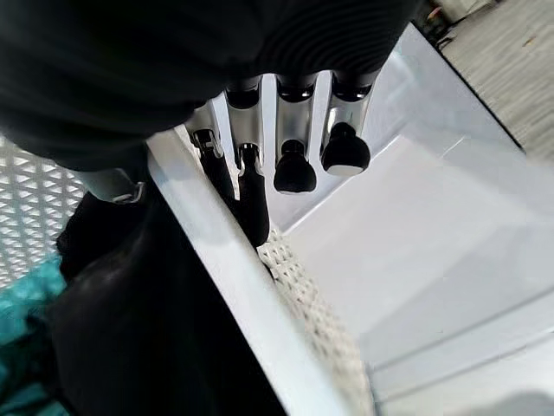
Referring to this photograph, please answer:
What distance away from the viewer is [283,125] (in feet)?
0.393

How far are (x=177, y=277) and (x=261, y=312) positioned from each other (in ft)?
0.126

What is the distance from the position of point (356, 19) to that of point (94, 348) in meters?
0.146

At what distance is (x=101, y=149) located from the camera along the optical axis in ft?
0.214

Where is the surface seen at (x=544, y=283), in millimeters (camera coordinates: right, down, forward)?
(165, 37, 159)

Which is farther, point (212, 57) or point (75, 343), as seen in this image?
point (75, 343)

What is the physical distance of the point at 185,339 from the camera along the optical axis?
0.101 meters

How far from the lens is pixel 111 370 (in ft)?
0.348

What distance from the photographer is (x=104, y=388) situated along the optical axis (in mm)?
110

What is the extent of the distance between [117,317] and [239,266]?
0.056 metres

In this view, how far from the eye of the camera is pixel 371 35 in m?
0.073

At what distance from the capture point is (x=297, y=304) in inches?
4.96

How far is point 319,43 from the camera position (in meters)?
0.073

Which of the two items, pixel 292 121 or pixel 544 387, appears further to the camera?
pixel 544 387

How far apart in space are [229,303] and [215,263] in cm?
1.4

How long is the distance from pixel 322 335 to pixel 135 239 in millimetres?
92

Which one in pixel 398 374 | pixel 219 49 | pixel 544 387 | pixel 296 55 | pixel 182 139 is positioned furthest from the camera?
pixel 398 374

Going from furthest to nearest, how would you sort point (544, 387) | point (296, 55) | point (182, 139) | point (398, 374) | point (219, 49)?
point (398, 374), point (544, 387), point (182, 139), point (296, 55), point (219, 49)

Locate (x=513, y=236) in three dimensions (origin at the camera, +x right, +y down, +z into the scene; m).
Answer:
(0.181, 0.011, 0.198)

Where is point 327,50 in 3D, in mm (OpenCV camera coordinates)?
(18, -47, 76)

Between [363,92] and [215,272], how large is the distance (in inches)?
3.46

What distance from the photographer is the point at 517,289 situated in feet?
0.551
